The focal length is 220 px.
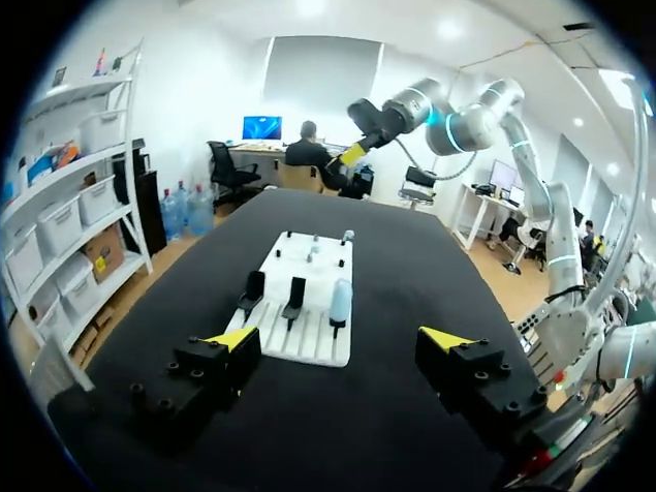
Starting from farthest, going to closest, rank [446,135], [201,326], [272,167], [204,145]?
[272,167] > [204,145] > [446,135] > [201,326]

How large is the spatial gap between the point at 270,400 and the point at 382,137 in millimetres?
426

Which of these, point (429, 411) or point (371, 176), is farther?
point (371, 176)

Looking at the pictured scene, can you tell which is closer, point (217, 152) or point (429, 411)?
point (429, 411)

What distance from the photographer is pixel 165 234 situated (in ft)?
5.39

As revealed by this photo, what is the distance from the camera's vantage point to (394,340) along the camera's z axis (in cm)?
26.8

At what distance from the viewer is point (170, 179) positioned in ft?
5.87

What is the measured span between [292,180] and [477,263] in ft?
6.71

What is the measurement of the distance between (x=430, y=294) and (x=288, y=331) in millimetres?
262

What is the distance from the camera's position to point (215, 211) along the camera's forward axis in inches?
89.91

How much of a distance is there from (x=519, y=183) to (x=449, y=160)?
1214mm

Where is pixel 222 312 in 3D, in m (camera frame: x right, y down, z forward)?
(-0.152, 0.095, 0.277)

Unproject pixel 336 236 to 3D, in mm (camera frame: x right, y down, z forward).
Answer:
(20, -24, 525)

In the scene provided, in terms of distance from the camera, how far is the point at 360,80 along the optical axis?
7.376ft

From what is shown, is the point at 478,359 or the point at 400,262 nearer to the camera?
the point at 478,359

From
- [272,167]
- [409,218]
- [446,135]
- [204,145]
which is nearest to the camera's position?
[446,135]

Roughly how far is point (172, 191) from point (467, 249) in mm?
3387

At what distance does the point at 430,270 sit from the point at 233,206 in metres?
2.49

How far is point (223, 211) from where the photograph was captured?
2324 millimetres

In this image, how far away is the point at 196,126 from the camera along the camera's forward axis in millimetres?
1907

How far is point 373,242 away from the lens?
1.699ft

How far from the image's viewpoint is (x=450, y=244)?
564 mm

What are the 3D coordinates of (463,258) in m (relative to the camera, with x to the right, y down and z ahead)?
(0.360, 0.033, 0.500)
